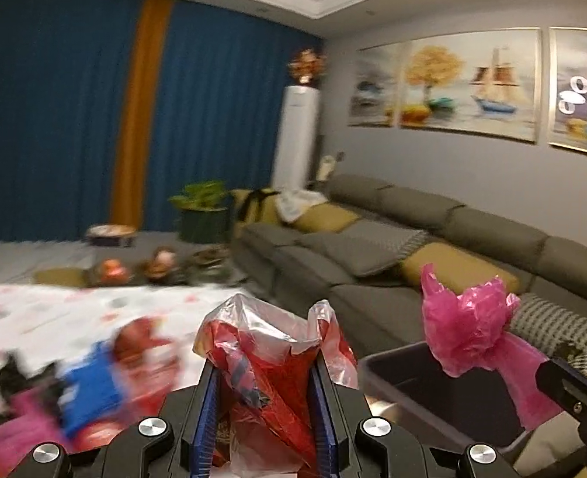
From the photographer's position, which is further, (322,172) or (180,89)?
(322,172)

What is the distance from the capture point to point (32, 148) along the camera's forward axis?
244.0 centimetres

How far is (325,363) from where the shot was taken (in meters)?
0.10

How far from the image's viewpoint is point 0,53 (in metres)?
2.03

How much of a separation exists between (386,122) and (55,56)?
297.2 centimetres

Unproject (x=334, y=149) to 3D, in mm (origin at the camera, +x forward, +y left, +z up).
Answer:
(3476, -413, 895)

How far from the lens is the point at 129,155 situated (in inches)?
115.68

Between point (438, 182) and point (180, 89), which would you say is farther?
point (180, 89)

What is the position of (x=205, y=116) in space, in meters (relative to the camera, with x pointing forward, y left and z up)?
(3.216, 0.818, 1.187)

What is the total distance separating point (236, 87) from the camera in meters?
3.29

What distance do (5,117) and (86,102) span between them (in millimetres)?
789

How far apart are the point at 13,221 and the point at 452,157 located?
3623 mm

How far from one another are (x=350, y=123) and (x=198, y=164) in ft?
4.91

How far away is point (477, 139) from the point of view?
2.08 m

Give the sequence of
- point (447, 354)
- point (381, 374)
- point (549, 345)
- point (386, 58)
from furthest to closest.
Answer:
1. point (386, 58)
2. point (549, 345)
3. point (381, 374)
4. point (447, 354)

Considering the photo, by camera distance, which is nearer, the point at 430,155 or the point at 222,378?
the point at 222,378

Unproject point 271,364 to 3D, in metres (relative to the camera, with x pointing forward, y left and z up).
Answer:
(0.108, 0.007, -0.040)

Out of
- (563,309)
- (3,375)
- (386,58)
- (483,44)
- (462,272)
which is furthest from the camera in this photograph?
(386,58)

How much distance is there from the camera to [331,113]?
349.7cm

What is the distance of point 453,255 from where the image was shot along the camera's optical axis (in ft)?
5.93

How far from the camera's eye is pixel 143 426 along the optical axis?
6.9 cm

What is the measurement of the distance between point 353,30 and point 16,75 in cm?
324.4

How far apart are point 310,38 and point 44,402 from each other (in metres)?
4.07
